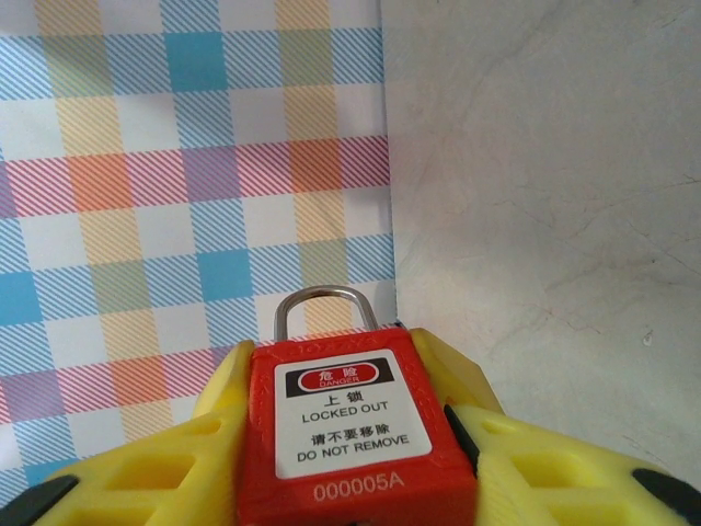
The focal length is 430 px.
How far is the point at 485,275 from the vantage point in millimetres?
431

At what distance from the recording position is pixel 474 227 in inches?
17.36

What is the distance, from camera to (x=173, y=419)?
31.07 inches

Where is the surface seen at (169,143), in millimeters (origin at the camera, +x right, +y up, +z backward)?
(-285, 197, -693)

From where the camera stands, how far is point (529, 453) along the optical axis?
7.0 centimetres

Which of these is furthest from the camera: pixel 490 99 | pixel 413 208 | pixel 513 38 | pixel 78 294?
pixel 78 294

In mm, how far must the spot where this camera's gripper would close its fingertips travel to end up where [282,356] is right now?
22

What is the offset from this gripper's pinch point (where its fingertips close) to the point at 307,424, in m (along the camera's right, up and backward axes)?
(-0.008, 0.006, 0.014)

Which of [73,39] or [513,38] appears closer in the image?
[513,38]

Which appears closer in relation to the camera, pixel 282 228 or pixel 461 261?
pixel 461 261

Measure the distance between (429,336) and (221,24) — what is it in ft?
2.38

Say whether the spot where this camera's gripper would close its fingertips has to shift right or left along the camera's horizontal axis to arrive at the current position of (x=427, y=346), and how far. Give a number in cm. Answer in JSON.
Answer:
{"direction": "right", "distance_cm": 1.7}

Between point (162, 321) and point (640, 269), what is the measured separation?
708 millimetres

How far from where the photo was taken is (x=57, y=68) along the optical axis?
645 mm

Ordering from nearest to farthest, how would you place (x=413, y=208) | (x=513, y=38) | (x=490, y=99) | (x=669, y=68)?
(x=669, y=68)
(x=513, y=38)
(x=490, y=99)
(x=413, y=208)

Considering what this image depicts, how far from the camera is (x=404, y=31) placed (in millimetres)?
573

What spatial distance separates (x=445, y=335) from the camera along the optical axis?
558mm

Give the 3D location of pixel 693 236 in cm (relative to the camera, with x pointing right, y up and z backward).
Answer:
(17.4, 1.4, -21.3)

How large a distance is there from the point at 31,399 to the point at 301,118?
673mm

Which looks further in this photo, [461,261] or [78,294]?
[78,294]

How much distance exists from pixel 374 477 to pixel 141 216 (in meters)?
0.73

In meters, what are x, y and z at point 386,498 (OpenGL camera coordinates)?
(0.006, -0.036, -0.065)

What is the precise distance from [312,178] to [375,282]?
8.75 inches

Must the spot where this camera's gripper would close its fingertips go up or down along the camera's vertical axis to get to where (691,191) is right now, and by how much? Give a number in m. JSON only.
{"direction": "up", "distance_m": 0.071}

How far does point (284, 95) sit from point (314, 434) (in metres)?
0.71

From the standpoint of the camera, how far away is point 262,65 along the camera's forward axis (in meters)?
0.70

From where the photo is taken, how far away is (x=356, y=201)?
0.77 meters
